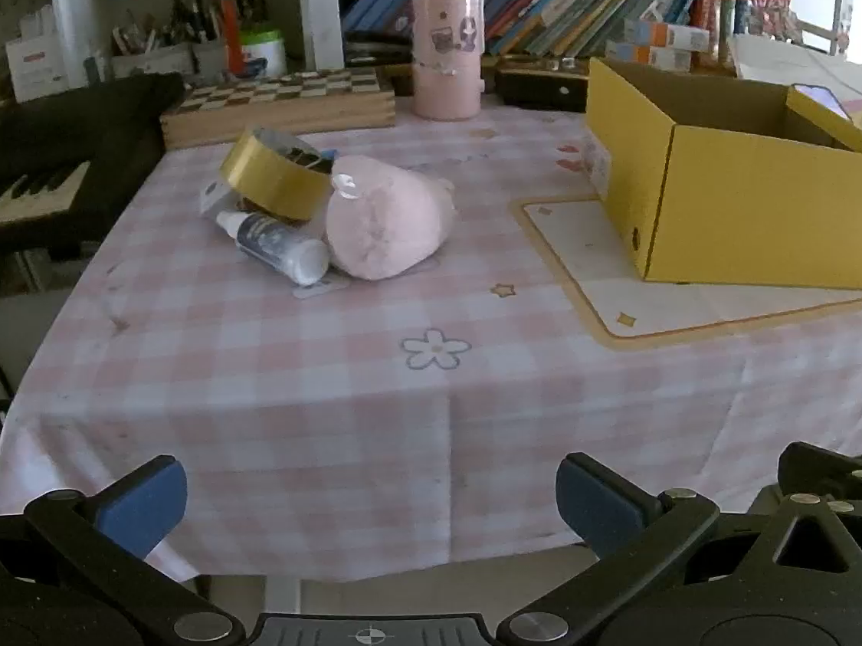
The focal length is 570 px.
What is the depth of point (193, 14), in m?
0.817
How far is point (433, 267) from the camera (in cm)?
40.1
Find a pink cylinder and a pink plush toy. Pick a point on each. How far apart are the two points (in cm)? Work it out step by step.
Pink cylinder: pixel (449, 22), depth ≈ 59.8 cm
Pink plush toy: pixel (390, 215), depth ≈ 34.9 cm
Difference in the image plane ≈ 29.2 cm
Depth difference = 59.8 - 34.9 = 24.9 cm
Straight-line distance = sqrt(difference in the image plane^2 + depth difference^2) = sqrt(29.2^2 + 24.9^2) = 38.4 cm
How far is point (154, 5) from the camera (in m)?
0.892
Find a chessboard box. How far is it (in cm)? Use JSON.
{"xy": [334, 98], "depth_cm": 63.2}
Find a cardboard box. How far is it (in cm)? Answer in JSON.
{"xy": [722, 181], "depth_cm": 31.5}
